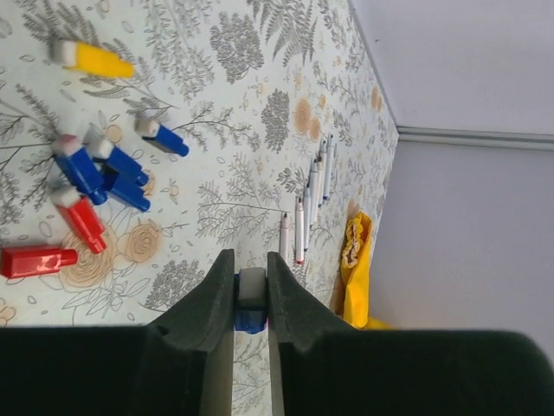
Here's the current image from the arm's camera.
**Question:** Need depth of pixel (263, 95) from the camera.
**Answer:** roughly 34.7 cm

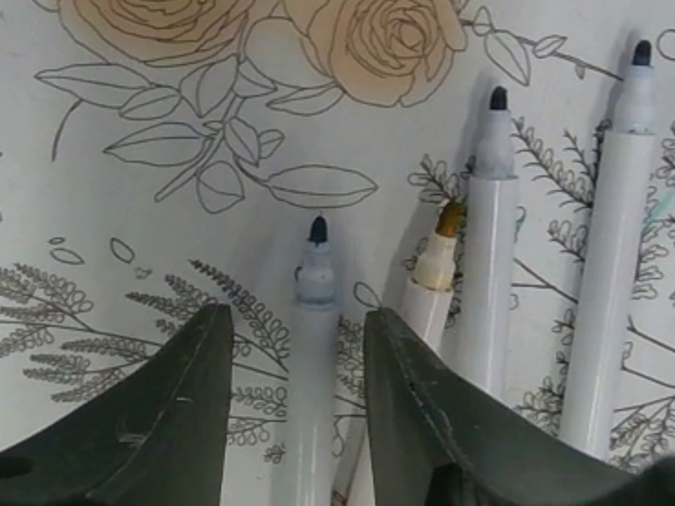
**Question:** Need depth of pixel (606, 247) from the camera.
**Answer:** roughly 15.3 cm

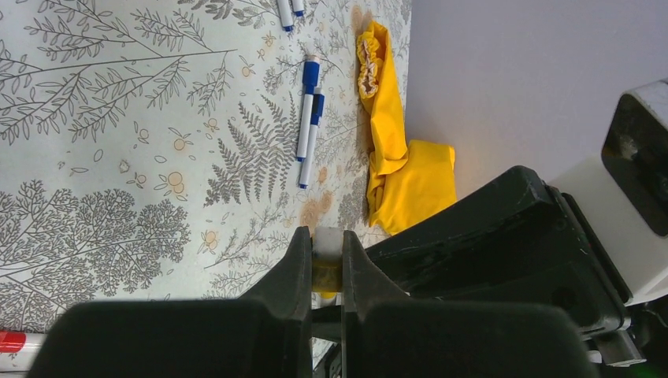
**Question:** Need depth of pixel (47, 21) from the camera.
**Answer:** roughly 16.0 cm

